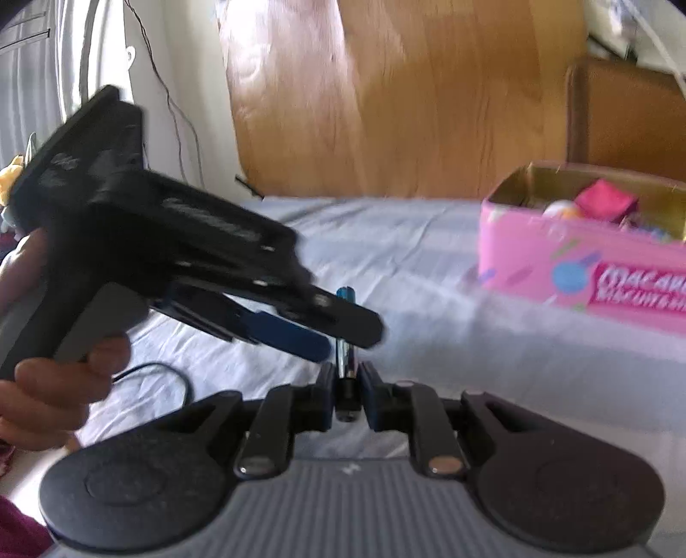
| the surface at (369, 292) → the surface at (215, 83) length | 74.5 cm. |
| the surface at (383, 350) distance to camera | 20.7 cm. |
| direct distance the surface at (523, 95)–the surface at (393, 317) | 43.3 cm. |
